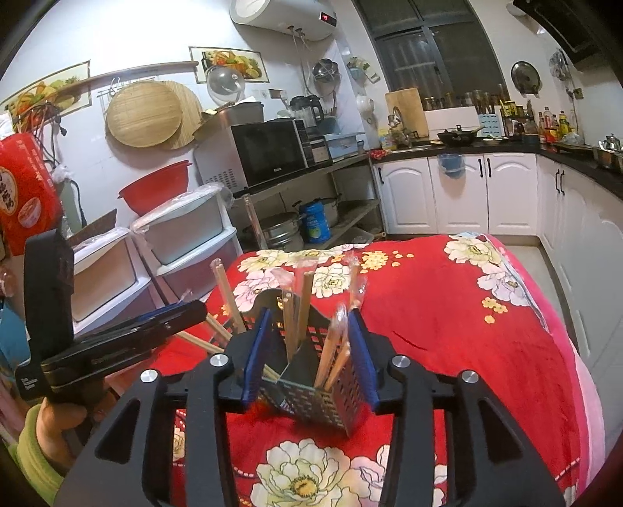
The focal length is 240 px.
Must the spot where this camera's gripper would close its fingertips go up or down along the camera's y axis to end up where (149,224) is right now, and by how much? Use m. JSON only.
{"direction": "up", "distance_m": 0.129}

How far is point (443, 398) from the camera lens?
0.199 ft

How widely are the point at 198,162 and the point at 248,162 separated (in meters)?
0.32

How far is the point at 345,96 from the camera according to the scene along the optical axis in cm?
171.4

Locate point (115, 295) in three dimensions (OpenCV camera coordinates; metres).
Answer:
(-0.586, 0.117, 0.538)

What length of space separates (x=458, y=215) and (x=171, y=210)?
67.49 inches

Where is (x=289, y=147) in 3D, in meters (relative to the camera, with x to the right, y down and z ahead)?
(-0.092, -0.503, 1.026)

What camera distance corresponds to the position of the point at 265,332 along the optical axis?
10.0cm

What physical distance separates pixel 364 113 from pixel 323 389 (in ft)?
7.07

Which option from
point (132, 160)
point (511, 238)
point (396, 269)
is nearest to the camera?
point (396, 269)

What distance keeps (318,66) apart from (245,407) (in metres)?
2.21

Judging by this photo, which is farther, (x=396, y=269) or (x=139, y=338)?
(x=396, y=269)

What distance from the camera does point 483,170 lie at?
47.09 inches

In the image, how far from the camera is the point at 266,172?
92.9cm

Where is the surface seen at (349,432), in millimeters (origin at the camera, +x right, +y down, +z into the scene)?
(46, 202, 218)

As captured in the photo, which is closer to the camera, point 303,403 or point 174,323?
point 174,323

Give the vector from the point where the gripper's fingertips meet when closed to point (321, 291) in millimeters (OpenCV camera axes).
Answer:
(25, 37, 374)

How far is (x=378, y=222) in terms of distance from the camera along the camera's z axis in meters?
1.83

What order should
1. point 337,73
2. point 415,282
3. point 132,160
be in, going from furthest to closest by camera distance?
point 337,73, point 132,160, point 415,282

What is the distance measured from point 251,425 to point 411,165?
1715mm

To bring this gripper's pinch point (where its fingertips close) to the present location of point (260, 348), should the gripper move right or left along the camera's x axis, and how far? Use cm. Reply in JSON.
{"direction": "left", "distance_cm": 2.1}

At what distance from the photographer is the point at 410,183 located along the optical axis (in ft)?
5.13

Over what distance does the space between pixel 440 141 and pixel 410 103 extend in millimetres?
465

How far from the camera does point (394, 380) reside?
70 millimetres

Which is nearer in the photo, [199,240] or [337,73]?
[199,240]

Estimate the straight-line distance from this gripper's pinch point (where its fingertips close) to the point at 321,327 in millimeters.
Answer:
128

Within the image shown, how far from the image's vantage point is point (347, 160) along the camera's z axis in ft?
4.68
